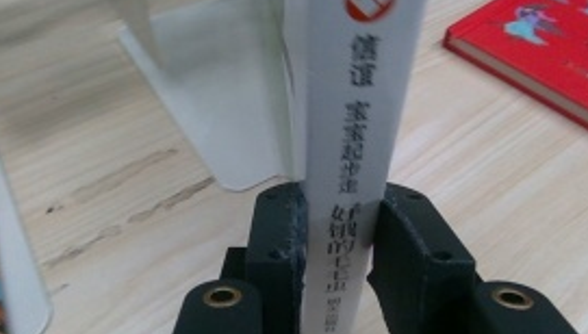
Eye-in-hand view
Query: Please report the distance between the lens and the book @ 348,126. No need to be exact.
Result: 8 cm.
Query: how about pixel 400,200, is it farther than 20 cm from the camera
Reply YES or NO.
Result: NO.
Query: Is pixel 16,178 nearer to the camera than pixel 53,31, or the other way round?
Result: Pixel 16,178.
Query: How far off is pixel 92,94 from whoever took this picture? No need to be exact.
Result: 23 cm.
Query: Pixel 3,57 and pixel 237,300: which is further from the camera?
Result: Pixel 3,57.
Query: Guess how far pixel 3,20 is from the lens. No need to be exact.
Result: 27 cm.
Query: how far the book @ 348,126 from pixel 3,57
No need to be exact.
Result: 24 cm.
